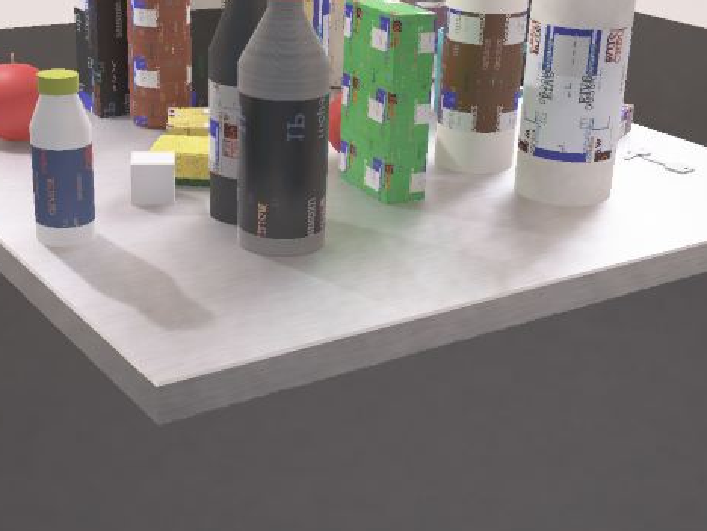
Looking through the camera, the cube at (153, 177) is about 101.6 centimetres away.
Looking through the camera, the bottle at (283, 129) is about 89.0 centimetres away.
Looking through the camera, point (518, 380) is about 254.8 centimetres away.
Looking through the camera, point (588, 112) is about 103.7 centimetres away.
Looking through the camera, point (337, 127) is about 113.7 centimetres away.
